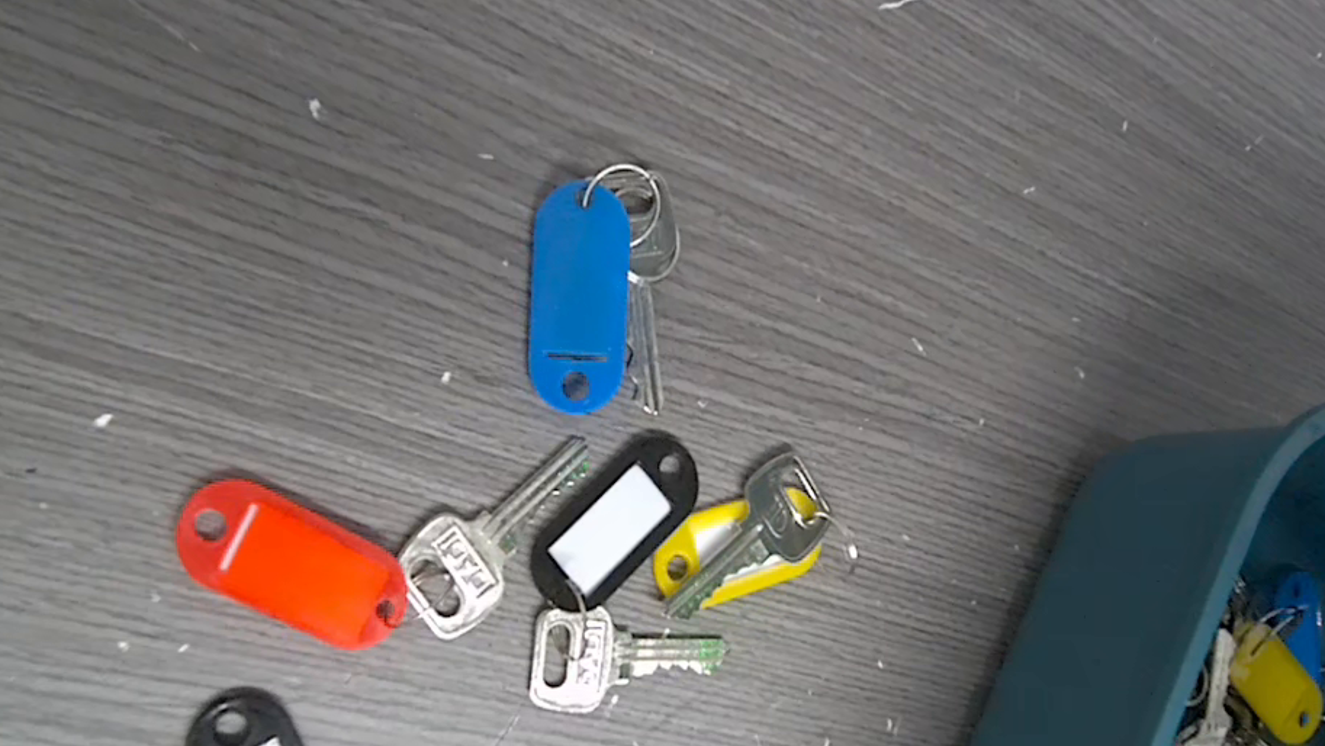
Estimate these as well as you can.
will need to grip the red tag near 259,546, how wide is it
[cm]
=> 2.2
